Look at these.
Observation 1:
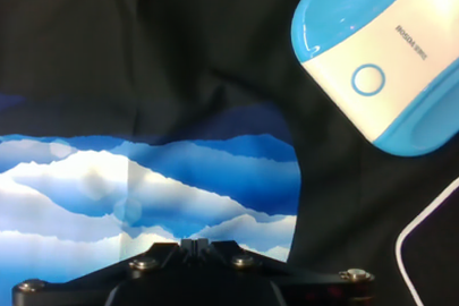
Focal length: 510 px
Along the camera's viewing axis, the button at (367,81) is 42.2 centimeters out.
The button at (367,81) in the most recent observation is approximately 2.6 centimeters in width.
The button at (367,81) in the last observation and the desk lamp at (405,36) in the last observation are 4.6 centimeters apart.
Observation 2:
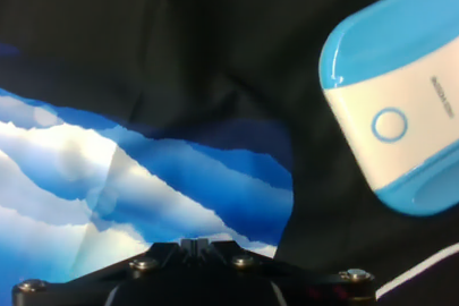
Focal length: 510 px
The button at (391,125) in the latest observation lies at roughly 39.6 centimeters from the camera.
